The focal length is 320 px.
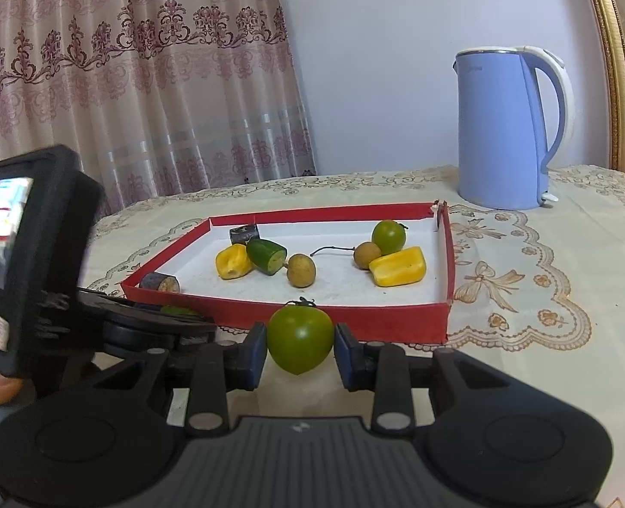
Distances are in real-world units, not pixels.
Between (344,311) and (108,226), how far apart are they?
0.73m

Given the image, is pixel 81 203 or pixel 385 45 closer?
pixel 81 203

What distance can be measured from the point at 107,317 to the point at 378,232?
260 millimetres

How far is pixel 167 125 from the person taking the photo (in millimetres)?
1041

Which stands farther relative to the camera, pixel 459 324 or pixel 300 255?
pixel 300 255

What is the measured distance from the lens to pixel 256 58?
3.880 feet

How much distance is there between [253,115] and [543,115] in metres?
1.17

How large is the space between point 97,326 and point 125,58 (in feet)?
3.66

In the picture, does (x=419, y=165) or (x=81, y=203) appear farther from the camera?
(x=419, y=165)

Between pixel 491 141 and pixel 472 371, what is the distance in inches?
16.18

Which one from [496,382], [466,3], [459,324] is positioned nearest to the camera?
[496,382]

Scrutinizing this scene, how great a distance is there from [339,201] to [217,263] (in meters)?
0.26

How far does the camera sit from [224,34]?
3.586 feet

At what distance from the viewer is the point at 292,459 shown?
47 millimetres

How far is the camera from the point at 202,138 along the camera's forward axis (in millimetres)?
1099

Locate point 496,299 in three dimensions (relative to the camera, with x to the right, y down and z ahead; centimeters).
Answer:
(15.3, 3.8, 23.4)

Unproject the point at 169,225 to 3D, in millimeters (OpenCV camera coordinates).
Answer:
(-279, -55, 582)

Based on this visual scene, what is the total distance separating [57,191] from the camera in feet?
0.26

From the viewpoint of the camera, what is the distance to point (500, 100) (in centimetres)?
34.3

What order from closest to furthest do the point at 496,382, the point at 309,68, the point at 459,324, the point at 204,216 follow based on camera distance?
the point at 496,382
the point at 459,324
the point at 204,216
the point at 309,68

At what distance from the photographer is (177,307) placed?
261 millimetres

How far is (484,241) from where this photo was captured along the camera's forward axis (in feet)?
1.06

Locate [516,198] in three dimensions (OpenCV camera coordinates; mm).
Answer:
(289, -77, 383)
